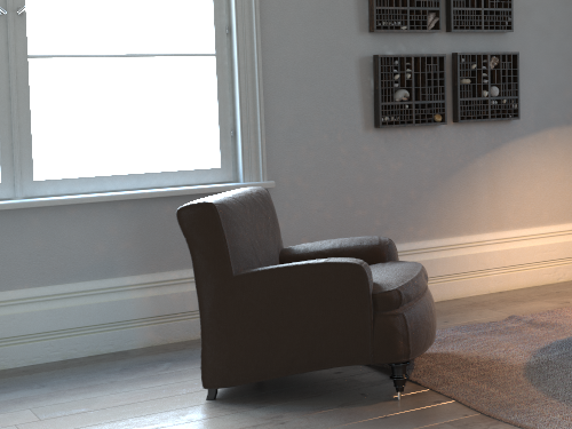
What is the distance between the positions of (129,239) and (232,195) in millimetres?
1034

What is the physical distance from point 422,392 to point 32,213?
2067 millimetres

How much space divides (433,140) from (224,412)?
2550 mm

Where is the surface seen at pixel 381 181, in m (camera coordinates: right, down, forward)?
(0.55, -0.19, 5.78)

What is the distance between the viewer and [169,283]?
5210 mm

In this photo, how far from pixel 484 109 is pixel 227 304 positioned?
2629 millimetres

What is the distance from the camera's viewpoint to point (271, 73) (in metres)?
5.42

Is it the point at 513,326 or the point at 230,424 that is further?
the point at 513,326

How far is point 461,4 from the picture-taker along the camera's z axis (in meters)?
5.88

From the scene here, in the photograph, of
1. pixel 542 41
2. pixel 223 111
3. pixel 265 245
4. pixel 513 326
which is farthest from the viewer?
pixel 542 41

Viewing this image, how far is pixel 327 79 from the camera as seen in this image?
5578 mm

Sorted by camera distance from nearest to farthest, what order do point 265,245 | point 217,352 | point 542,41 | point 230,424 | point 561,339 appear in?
point 230,424 < point 217,352 < point 265,245 < point 561,339 < point 542,41

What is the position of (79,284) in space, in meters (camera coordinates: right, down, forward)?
(-1.00, 0.33, 5.02)

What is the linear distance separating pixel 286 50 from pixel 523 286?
212 cm

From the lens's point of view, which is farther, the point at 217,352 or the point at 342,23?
the point at 342,23

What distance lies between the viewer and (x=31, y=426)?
3.91 m

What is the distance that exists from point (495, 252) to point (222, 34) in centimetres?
215

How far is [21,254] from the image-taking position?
489 centimetres

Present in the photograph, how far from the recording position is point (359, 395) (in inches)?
160

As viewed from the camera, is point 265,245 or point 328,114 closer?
point 265,245

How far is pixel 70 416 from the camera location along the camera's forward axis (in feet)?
13.1

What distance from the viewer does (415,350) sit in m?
3.97

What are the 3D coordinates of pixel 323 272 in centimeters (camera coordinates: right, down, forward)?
(14, 22, 392)
